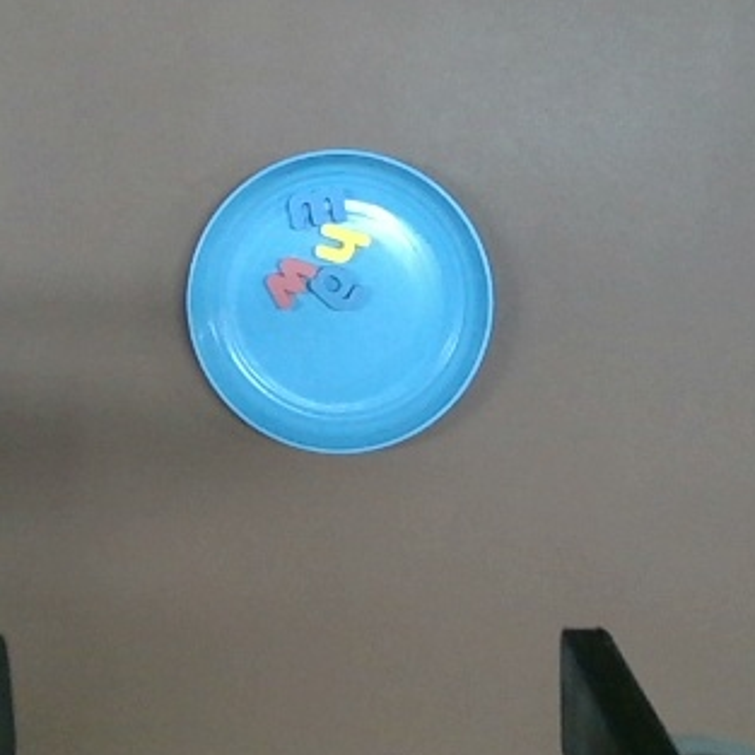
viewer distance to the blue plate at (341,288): 24.4 in
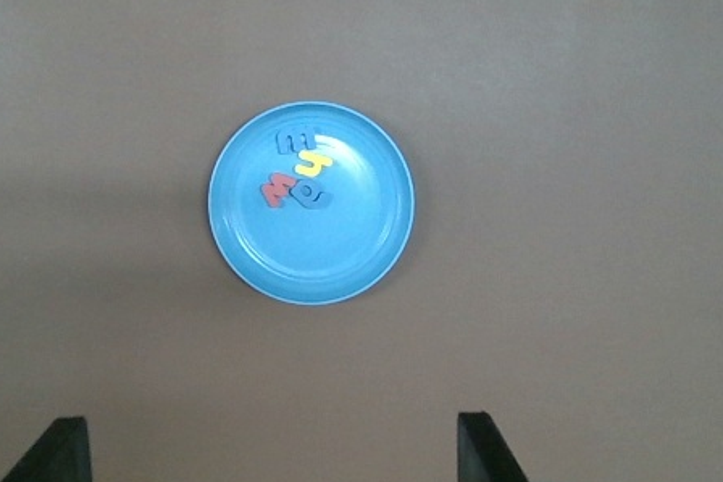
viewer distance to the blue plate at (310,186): 24.2 in
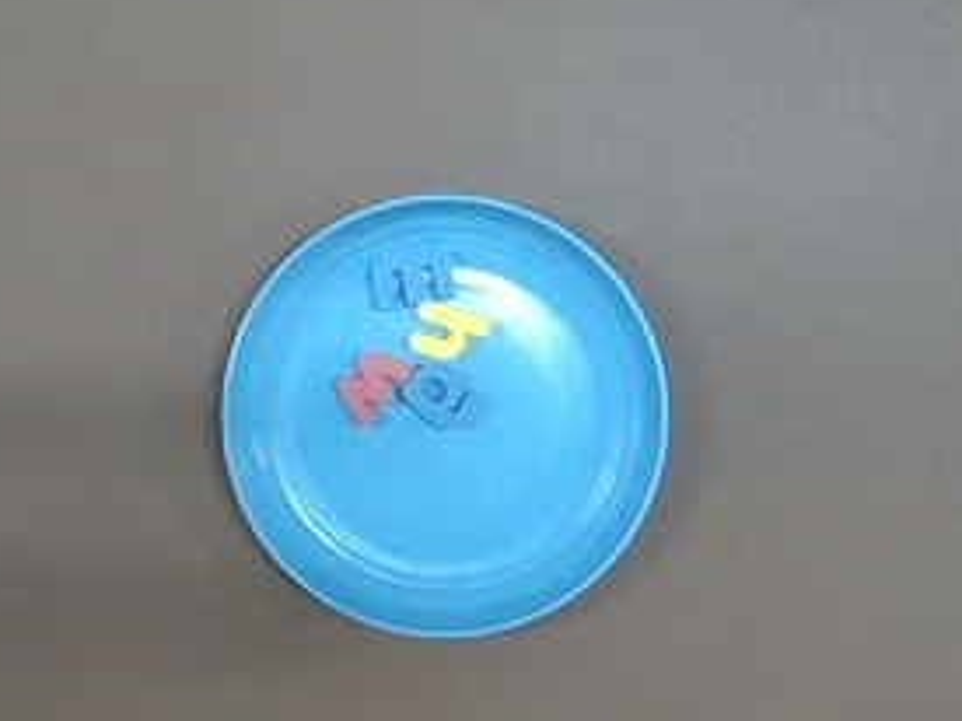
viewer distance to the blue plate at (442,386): 24.2 in
